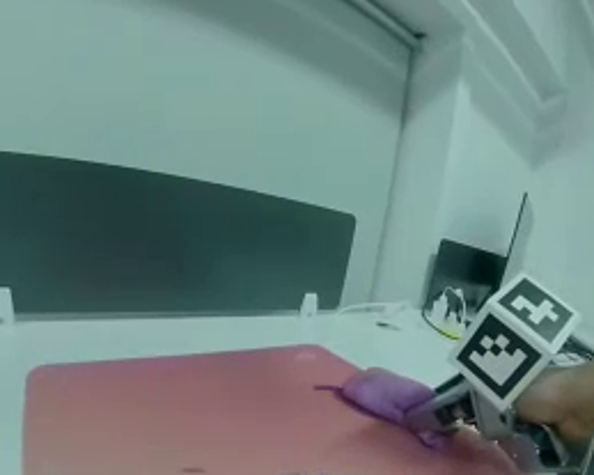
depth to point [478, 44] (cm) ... 121.6
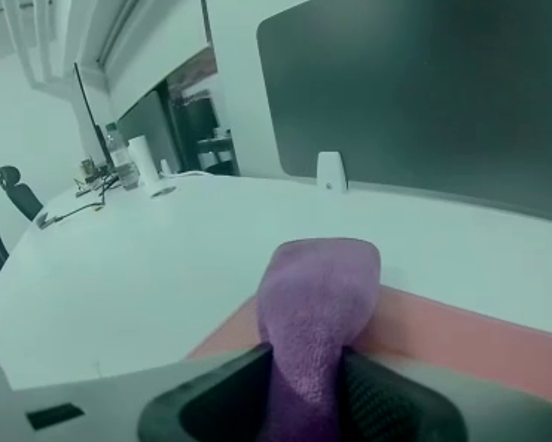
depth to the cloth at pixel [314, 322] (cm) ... 9.8
